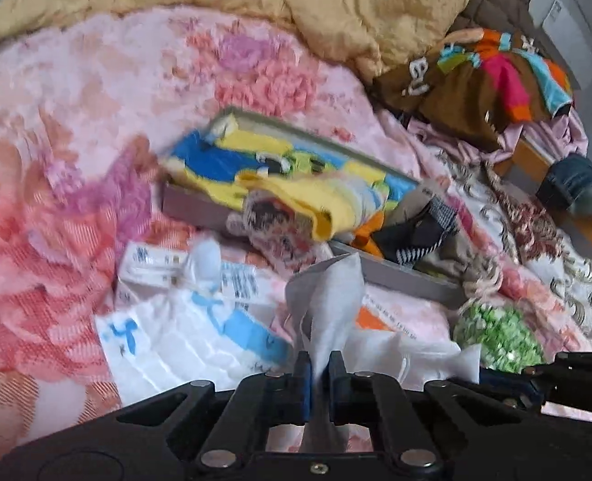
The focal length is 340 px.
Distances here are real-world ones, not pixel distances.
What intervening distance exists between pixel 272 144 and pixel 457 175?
0.383m

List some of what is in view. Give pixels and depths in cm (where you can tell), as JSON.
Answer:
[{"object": "tan quilt", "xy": [338, 0], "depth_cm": 76.6}, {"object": "shallow grey tray", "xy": [406, 278], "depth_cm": 33.8}, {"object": "grey sock", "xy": [331, 301]}, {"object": "flowered pink bedspread", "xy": [64, 146], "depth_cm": 25.4}, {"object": "small white carton", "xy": [169, 264], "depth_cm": 22.4}]

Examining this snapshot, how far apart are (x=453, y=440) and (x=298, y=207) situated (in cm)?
21.6

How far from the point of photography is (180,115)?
0.413m

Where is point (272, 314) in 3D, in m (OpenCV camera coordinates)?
(-0.017, 0.051, 0.232)

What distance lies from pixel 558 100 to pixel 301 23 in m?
0.614

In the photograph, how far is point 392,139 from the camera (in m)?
0.672

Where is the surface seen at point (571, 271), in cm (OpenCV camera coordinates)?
(46.5, 3.9, 44.1)

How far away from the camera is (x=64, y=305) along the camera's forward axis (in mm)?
120

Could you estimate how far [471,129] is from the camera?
62.5 cm

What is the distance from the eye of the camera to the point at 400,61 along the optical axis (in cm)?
71.9

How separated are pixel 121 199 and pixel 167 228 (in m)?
0.064

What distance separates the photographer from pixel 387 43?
0.730 meters

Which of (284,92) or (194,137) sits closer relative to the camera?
(194,137)

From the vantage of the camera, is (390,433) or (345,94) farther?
(345,94)

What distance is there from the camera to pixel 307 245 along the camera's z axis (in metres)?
0.292

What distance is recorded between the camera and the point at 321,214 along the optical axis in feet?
0.858

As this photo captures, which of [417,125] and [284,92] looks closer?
[284,92]
